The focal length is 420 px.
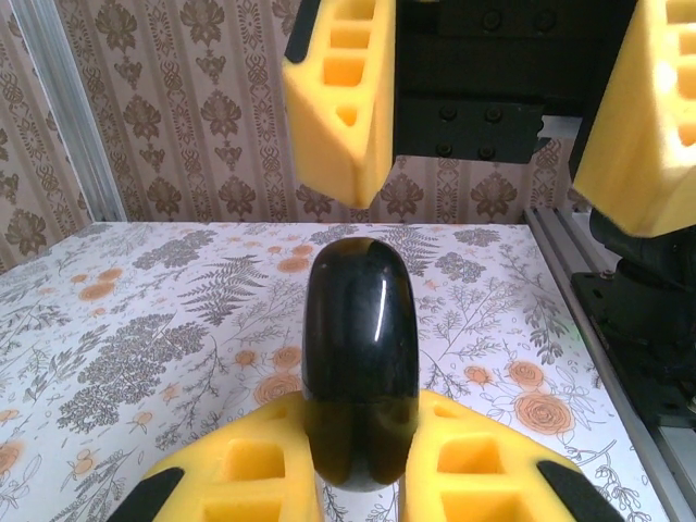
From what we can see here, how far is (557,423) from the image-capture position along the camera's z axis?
0.298 m

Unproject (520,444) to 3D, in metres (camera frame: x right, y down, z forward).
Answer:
(0.027, 0.029, 0.066)

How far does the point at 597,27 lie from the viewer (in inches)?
4.94

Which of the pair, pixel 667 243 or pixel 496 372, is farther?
pixel 496 372

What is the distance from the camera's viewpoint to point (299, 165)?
0.364 feet

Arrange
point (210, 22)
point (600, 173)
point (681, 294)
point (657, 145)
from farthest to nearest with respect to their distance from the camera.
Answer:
1. point (210, 22)
2. point (681, 294)
3. point (600, 173)
4. point (657, 145)

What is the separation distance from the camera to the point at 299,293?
18.76 inches

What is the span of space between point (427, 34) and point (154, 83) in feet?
2.135

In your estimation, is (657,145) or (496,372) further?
(496,372)

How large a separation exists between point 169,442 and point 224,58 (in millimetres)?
538

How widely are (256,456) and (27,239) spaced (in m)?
0.749

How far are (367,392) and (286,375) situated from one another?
1.023 feet

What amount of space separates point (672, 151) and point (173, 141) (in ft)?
2.434

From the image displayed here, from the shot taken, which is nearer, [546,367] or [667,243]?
[667,243]

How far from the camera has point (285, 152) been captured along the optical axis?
26.58 inches

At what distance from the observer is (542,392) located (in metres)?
0.324

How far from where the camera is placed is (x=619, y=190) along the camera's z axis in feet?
0.326

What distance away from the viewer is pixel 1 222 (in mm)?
604

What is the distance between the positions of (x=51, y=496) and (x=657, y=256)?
0.442 m

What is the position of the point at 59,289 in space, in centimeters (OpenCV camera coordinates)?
(-36.1, 3.5, 51.8)

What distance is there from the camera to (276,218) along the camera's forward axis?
73.4 cm

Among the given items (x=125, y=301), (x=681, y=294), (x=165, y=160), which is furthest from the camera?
(x=165, y=160)

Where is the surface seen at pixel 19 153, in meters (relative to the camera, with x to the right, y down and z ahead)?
(-0.496, -0.161, 0.626)
